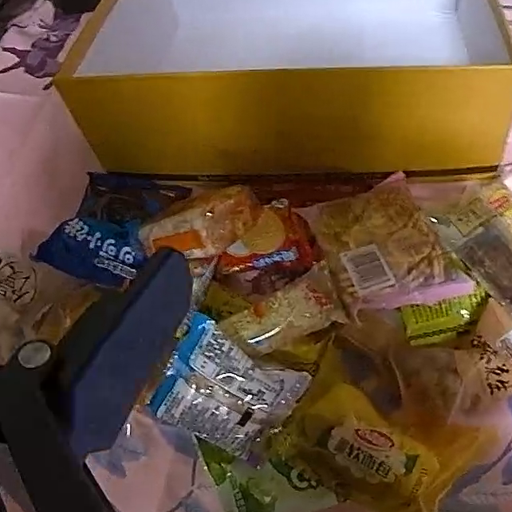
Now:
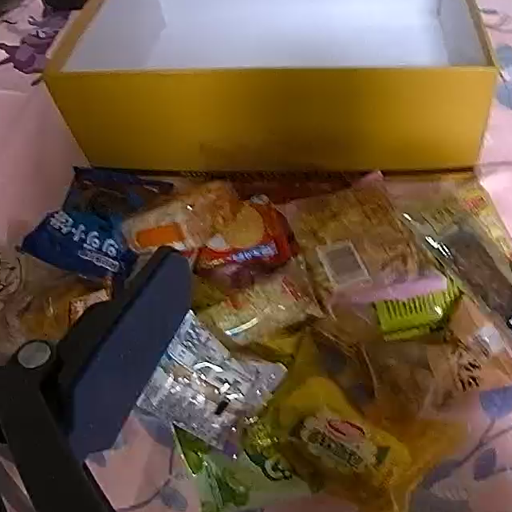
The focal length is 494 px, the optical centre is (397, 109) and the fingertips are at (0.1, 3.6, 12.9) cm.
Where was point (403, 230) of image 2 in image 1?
[428, 232]
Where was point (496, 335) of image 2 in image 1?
out of view
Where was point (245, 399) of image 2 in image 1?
[269, 408]
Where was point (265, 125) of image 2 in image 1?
[284, 127]
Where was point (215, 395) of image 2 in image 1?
[239, 405]
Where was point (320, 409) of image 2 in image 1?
[347, 418]
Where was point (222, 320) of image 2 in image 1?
[245, 328]
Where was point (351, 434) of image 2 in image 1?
[379, 443]
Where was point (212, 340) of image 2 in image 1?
[235, 349]
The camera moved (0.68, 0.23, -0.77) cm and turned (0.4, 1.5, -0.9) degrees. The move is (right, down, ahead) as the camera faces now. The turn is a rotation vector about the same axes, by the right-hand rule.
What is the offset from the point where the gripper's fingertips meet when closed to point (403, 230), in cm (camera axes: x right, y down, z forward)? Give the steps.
In image 1: (428, 232)
Lens distortion: too large to triangulate
Depth by eye ≈ 30.7 cm
Right of the camera ≈ 0.4 cm
Down from the camera ≈ 7.7 cm
Offset = (right, down, depth) - fingertips = (0.4, 7.7, 30.7) - (0.1, 3.6, 12.9) = (0.3, 4.1, 17.8) cm
Between the fingers? no
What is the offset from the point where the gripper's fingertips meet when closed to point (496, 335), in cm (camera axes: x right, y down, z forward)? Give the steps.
In image 1: out of view, so can't triangulate
Depth by eye ≈ 28.0 cm
Right of the camera ≈ 6.2 cm
Down from the camera ≈ 14.1 cm
Offset = (right, down, depth) - fingertips = (6.2, 14.1, 28.0) - (0.1, 3.6, 12.9) = (6.1, 10.5, 15.1) cm
Between the fingers? no
